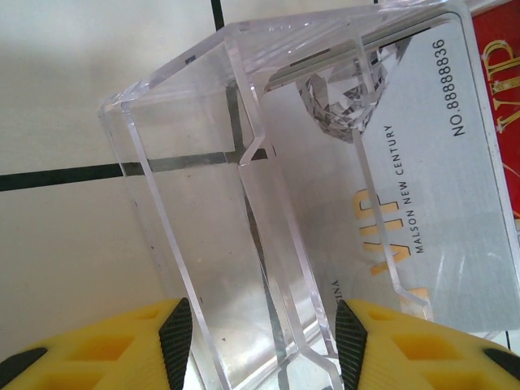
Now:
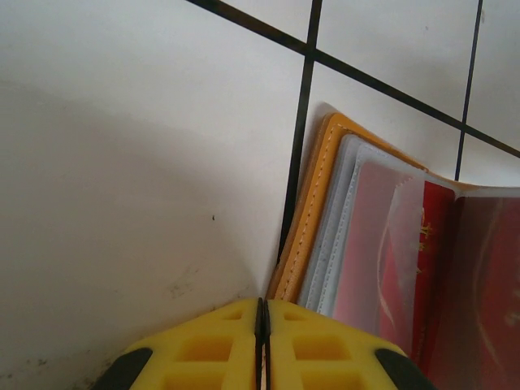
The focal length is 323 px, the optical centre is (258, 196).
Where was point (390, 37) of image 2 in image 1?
out of view
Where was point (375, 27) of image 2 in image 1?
out of view
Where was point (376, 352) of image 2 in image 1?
on the gripper
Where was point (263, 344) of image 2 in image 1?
on the gripper
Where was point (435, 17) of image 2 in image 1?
out of view
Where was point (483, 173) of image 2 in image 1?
out of view
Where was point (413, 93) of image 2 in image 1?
out of view
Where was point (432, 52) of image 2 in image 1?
out of view
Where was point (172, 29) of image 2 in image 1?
out of view
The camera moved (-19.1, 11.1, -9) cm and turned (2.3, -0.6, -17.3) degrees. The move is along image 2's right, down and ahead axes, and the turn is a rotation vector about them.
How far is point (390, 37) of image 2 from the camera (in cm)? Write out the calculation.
Same point in image 1: out of view, so can't triangulate
Depth ≈ 12.0 cm
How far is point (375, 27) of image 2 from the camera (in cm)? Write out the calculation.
Same point in image 1: out of view, so can't triangulate
Depth ≈ 11.5 cm
